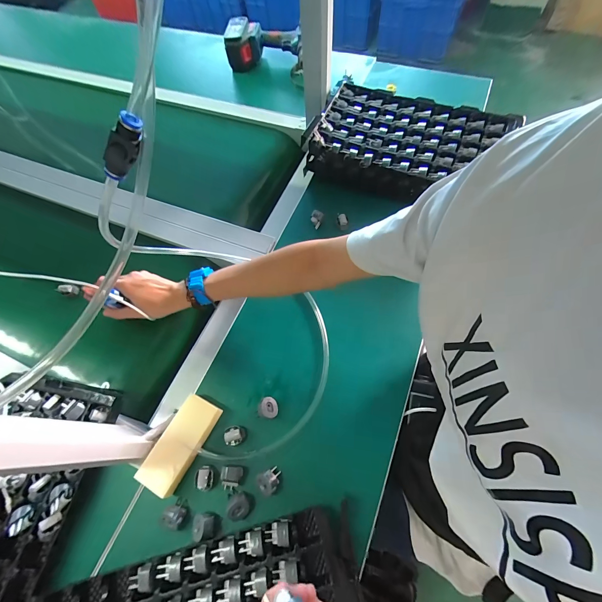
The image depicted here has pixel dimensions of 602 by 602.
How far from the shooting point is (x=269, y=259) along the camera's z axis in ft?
1.313

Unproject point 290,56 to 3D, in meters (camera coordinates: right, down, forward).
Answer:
(-0.028, -0.651, 0.781)

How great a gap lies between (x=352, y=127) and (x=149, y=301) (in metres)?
0.486

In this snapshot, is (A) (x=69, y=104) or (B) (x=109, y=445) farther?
(A) (x=69, y=104)

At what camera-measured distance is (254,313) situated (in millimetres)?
478

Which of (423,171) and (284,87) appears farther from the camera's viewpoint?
(284,87)

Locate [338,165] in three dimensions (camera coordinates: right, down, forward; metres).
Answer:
(0.072, -0.260, 0.560)

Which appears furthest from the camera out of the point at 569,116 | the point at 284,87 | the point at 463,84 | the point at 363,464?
the point at 463,84

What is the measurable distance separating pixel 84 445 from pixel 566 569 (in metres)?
0.404

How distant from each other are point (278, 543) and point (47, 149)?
5.664ft

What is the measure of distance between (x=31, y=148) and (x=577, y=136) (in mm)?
1842

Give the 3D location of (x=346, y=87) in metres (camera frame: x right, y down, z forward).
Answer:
(0.093, -0.434, 0.597)

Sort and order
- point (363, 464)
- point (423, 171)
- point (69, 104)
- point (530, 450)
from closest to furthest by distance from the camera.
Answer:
point (530, 450), point (363, 464), point (423, 171), point (69, 104)

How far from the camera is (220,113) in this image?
75.7 centimetres

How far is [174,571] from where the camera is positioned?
1.135 ft

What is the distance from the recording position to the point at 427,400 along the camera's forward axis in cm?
41.6

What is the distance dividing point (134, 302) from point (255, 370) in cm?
21.6

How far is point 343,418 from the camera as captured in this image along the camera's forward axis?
0.424 meters

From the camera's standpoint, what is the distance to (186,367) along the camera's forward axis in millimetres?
490

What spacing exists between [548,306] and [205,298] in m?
0.412

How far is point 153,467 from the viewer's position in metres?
0.375

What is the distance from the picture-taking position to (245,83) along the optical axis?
82.9 centimetres

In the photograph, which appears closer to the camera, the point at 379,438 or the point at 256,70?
the point at 379,438
